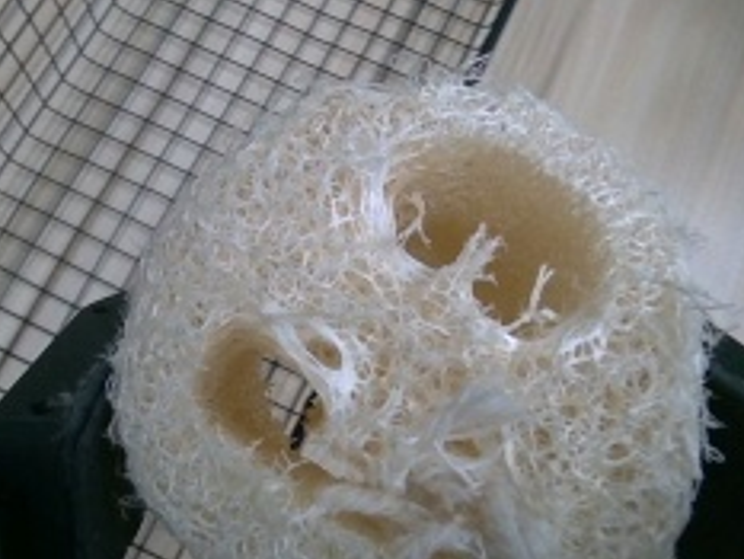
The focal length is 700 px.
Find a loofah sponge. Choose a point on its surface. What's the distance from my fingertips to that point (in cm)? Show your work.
Where the fingertips would meet: at (378, 337), depth ≈ 11.4 cm
Loofah sponge: at (410, 276), depth ≈ 6.7 cm
Ahead = object depth - fingertip depth = 6.7 - 11.4 = -4.7 cm
Right of the fingertips ≈ -0.1 cm
Down from the fingertips ≈ -0.9 cm
Straight-line distance = sqrt(ahead^2 + right^2 + down^2) = sqrt((-4.7)^2 + (-0.1)^2 + (-0.9)^2) = 4.8 cm
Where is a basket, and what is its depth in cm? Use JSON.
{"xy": [142, 27], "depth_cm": 29.0}
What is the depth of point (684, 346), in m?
0.067
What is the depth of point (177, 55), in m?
0.288
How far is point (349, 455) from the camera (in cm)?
6.3
